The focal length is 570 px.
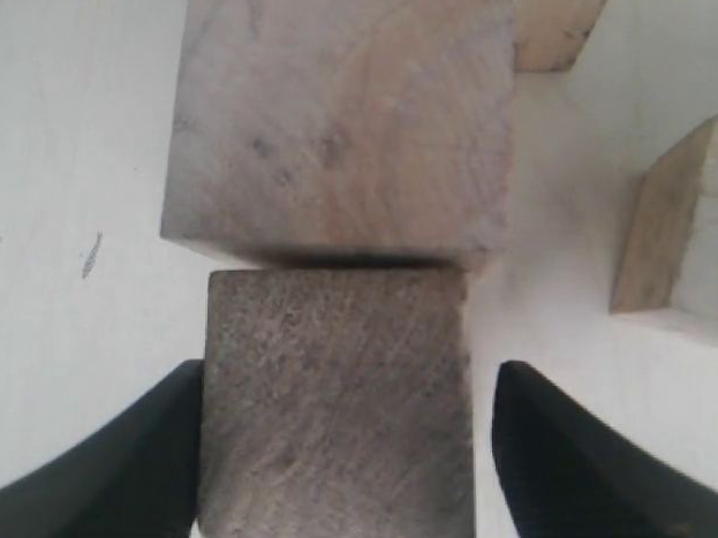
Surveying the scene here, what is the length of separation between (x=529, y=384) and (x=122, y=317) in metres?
0.115

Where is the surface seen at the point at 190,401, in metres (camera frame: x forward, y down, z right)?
(0.101, 0.023, -0.029)

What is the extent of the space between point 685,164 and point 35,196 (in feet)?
0.577

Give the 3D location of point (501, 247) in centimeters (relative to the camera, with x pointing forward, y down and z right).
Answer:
(8.8, -0.3, 2.2)

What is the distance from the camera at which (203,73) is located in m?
0.099

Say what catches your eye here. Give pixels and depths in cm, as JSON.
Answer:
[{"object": "larger pale wooden cube", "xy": [338, 116], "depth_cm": 9.4}]

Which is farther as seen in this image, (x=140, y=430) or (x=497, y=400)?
(x=497, y=400)

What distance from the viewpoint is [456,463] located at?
3.56 inches

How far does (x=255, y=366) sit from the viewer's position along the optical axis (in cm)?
9.6

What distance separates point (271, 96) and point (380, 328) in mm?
44

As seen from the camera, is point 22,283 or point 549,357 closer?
point 549,357

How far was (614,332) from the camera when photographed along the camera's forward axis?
144mm

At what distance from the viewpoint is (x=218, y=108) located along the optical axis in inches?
3.83

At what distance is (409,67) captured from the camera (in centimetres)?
9.3

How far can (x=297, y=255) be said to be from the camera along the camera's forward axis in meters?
0.100

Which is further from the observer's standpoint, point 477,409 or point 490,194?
point 477,409

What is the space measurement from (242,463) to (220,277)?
1.22 inches

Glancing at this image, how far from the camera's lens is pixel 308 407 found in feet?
0.308
